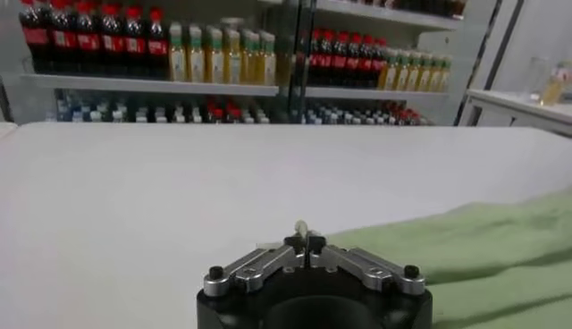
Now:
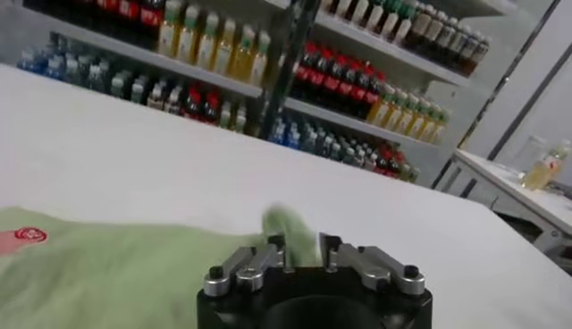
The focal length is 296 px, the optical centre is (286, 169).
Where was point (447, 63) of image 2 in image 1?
[436, 11]
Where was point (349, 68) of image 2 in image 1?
[351, 43]
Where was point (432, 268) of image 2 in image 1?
[555, 188]
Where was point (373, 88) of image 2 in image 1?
[377, 55]
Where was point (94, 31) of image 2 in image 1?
[110, 77]
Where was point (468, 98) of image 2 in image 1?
[464, 39]
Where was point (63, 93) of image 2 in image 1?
[177, 133]
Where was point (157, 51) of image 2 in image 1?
[171, 79]
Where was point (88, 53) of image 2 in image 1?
[101, 101]
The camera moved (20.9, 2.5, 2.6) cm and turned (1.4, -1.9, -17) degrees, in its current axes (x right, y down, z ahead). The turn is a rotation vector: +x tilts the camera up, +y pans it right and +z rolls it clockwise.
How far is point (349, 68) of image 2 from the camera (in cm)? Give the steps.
In image 1: (351, 43)
Lens distortion: small
Corrected for the turn = (351, 43) rotated by (-1.4, 1.9, 17) degrees = (394, 76)
Disparity in x = 394 − 349 = 45 px
Pixels from centre = 394 − 286 = 108 px
Depth = (focal length × move right − pixels from centre × move ahead) ÷ disparity = (296 × 20.9 − 108 × 2.6) ÷ 45 = (6186.4 − 280.8) ÷ 45 = 5905.6 ÷ 45 = 131.2 cm
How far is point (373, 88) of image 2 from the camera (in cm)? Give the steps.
In image 1: (377, 55)
Lens distortion: small
Corrected for the turn = (377, 55) rotated by (-1.4, 1.9, 17) degrees = (416, 95)
Disparity in x = 416 − 373 = 43 px
Pixels from centre = 416 − 286 = 130 px
Depth = (focal length × move right − pixels from centre × move ahead) ÷ disparity = (296 × 20.9 − 130 × 2.6) ÷ 43 = (6186.4 − 338) ÷ 43 = 5848.4 ÷ 43 = 136.0 cm
